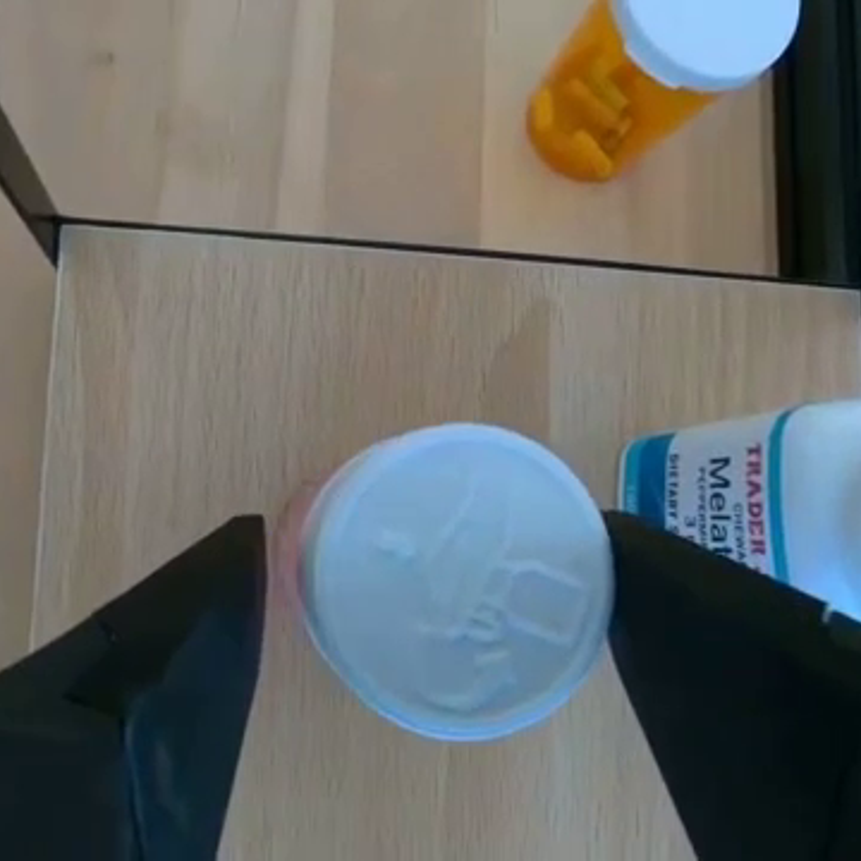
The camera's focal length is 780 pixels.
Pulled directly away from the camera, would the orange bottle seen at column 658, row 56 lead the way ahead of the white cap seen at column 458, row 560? Yes.
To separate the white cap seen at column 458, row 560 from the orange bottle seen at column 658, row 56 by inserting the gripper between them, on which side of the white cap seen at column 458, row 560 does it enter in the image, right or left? Right.
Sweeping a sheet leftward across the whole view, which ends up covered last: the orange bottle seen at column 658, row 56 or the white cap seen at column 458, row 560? The white cap.
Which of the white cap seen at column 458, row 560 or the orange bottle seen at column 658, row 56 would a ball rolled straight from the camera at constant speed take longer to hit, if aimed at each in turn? The orange bottle.
